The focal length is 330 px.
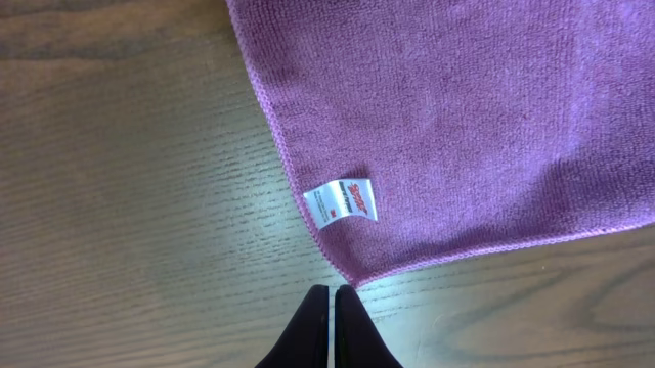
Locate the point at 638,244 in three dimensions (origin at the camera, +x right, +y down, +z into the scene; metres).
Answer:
(0.181, 0.036, 0.193)

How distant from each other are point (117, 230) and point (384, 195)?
14.1 cm

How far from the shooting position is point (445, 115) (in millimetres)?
152

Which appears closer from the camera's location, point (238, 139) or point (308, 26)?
point (308, 26)

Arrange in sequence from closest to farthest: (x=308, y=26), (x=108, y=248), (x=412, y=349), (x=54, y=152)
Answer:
(x=308, y=26) → (x=54, y=152) → (x=108, y=248) → (x=412, y=349)

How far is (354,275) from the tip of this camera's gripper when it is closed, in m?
0.09

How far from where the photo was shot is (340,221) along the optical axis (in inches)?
6.51

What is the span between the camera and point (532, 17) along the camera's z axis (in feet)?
0.46

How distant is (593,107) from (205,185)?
0.622ft

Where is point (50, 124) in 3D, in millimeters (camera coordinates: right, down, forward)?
(-128, -28, 151)

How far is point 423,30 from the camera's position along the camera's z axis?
13.9 cm

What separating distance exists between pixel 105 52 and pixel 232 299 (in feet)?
0.46

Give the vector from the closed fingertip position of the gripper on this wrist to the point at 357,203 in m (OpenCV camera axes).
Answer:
(0.015, -0.024, 0.068)

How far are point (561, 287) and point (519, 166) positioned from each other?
98 millimetres

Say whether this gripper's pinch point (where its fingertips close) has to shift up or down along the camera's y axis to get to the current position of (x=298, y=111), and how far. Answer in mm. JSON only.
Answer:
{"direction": "up", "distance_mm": 66}

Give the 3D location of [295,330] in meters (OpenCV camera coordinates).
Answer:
(-0.007, 0.029, 0.066)

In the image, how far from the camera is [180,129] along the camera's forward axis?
6.07 inches

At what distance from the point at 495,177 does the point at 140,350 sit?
235mm

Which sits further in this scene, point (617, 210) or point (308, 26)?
point (617, 210)

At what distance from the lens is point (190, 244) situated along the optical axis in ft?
0.59

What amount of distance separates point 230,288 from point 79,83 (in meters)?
0.13

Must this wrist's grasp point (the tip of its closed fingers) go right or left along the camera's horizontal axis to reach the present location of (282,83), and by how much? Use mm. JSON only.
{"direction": "left", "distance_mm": 19}

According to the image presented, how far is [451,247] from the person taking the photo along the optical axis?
17.4 centimetres

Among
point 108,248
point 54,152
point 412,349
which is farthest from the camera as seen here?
point 412,349

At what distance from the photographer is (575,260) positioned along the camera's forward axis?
0.20 meters

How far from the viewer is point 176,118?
0.499ft

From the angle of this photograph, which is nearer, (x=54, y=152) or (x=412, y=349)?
(x=54, y=152)
